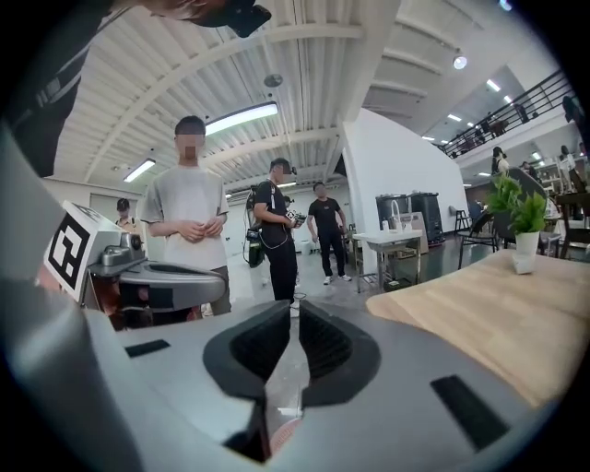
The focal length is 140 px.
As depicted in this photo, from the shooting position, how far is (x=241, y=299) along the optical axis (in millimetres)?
1991

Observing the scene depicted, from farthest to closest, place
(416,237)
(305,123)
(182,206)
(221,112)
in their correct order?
(305,123)
(221,112)
(416,237)
(182,206)

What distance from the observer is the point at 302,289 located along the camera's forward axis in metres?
2.15

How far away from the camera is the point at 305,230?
531.0cm

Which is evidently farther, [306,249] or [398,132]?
[306,249]

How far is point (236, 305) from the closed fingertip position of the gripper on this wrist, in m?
2.09

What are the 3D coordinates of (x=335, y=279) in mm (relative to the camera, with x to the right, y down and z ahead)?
(726, 802, 2315)

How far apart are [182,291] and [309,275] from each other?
283.1 cm

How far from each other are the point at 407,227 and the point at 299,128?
2.49 m

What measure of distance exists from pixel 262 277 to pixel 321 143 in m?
3.18

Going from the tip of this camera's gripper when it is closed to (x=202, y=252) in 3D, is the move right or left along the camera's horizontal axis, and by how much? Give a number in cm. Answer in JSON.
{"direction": "left", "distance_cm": 46.4}

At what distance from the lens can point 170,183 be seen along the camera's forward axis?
1.878 ft

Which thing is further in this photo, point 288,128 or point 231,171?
point 231,171

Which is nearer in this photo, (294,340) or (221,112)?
(294,340)

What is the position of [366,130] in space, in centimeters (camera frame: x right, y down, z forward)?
(159.6, -227.1, 242.7)

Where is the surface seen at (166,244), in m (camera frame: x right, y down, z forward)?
(-0.659, 0.056, 0.573)

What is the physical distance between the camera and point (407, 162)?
2390mm

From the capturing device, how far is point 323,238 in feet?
7.61

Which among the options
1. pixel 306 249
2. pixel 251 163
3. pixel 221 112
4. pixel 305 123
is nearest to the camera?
pixel 221 112

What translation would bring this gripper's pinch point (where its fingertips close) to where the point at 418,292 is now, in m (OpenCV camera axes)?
(0.329, 0.099, 0.166)

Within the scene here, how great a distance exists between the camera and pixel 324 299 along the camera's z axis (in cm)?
171.2

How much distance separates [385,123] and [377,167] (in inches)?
56.00

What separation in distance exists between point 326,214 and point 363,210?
0.60 m

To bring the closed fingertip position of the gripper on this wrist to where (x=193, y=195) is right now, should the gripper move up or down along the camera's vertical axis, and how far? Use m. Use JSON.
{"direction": "up", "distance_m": 0.262}

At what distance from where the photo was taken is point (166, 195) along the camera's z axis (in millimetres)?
568

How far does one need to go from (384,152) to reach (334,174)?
195.5cm

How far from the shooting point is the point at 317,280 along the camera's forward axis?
2421mm
